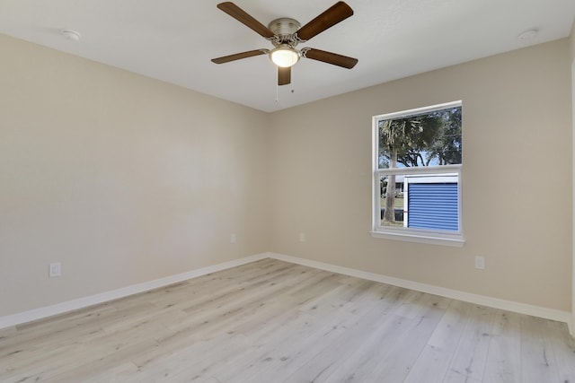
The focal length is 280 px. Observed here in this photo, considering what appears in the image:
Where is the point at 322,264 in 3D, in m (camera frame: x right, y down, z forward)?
(0.49, 1.03, 3.93)

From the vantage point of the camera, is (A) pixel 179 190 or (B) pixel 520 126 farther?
(A) pixel 179 190

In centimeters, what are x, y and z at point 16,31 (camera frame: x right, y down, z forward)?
(-220, -130, 225)

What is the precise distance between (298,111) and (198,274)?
2.74 m

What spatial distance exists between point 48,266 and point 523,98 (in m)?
4.53

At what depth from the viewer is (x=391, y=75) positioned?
3.12 meters

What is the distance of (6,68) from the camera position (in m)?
2.29

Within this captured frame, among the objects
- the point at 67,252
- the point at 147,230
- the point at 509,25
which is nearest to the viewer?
the point at 509,25

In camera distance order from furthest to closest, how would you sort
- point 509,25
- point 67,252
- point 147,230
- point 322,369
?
point 147,230
point 67,252
point 509,25
point 322,369

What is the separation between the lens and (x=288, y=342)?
6.73 ft

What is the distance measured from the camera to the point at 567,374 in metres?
1.68

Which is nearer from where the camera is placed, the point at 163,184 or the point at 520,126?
the point at 520,126

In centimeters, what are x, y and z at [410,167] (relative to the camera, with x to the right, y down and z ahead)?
(143, -28, 324)

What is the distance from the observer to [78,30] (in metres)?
2.22

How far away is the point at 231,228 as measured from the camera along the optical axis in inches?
159

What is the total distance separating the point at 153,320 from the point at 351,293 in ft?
6.38

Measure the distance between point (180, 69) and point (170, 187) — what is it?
1.35 m

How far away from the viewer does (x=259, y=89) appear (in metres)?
3.51

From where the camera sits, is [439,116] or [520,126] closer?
[520,126]

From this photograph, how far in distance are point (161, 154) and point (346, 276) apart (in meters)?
2.73

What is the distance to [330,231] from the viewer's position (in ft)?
12.7

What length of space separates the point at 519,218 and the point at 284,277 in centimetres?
252

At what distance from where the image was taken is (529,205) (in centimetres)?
246
